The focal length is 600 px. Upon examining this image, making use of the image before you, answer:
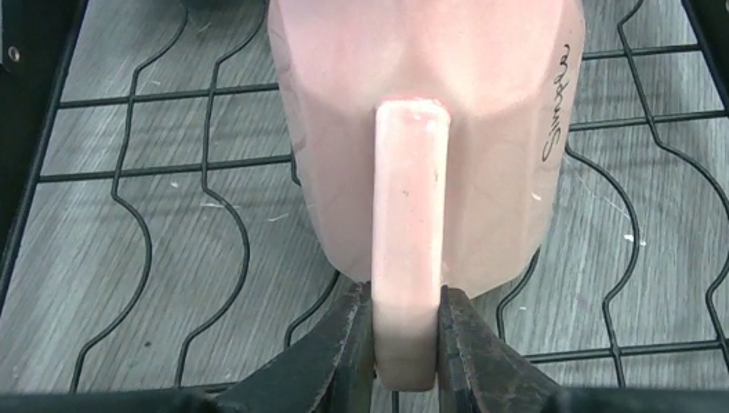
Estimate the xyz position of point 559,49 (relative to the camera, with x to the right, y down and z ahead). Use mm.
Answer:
(42, -34, 127)

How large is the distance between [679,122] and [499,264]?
5.75 inches

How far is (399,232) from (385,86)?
30 mm

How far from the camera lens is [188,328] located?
0.23 m

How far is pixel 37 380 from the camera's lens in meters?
0.23

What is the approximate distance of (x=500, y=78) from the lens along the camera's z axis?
12.1 cm

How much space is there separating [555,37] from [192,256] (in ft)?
0.57

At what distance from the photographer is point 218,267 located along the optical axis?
242 mm

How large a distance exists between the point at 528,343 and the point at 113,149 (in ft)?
0.66

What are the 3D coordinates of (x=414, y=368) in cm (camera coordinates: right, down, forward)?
(1.1, 3.6, 13.0)

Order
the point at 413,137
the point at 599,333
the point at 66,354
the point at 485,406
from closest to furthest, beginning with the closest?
the point at 485,406 < the point at 413,137 < the point at 599,333 < the point at 66,354

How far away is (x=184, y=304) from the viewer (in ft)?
0.77

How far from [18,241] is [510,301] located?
0.18m

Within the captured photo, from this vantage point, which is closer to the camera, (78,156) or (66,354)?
(66,354)

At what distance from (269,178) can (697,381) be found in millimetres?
184

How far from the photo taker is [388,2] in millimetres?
113

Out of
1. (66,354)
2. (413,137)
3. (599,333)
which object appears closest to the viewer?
(413,137)

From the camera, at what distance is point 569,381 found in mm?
201

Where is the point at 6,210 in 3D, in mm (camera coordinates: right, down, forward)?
(-131, 2, 229)

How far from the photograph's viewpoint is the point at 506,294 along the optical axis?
0.729ft

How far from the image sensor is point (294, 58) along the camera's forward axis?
0.435ft

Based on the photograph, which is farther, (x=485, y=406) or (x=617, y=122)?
(x=617, y=122)

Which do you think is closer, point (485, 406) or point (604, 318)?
point (485, 406)
